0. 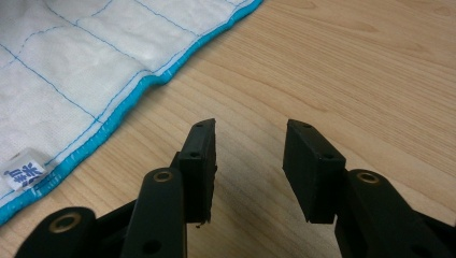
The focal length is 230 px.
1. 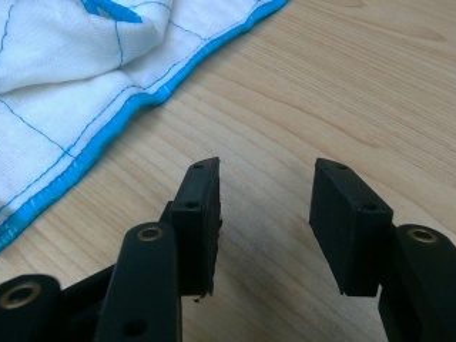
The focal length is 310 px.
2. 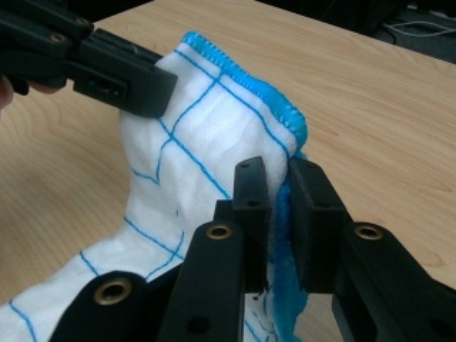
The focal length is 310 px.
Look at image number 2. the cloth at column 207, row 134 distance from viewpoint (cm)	11.6
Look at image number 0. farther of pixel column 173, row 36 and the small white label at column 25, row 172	pixel column 173, row 36
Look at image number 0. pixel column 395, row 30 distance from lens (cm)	17.8
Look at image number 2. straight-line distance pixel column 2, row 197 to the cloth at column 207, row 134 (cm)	22.7
